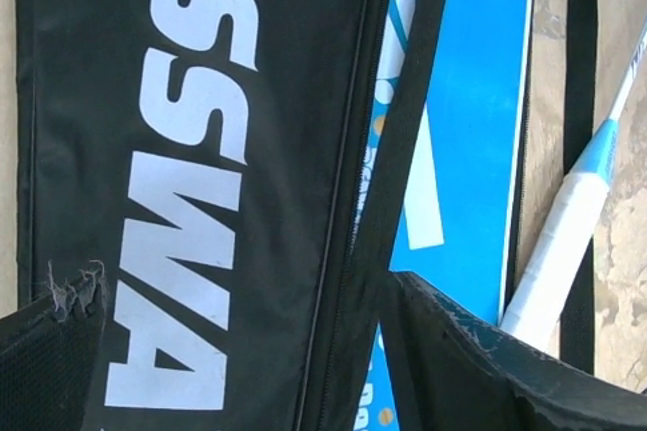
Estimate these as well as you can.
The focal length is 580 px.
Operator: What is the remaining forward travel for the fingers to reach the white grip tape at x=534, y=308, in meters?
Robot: 0.079 meters ahead.
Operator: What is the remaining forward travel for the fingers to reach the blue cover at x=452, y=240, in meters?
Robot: 0.109 meters ahead.
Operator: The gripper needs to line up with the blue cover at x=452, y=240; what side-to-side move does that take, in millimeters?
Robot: It's 99 millimeters right.
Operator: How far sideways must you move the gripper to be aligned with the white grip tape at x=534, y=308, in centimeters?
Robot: Probably 14.3 centimeters right.
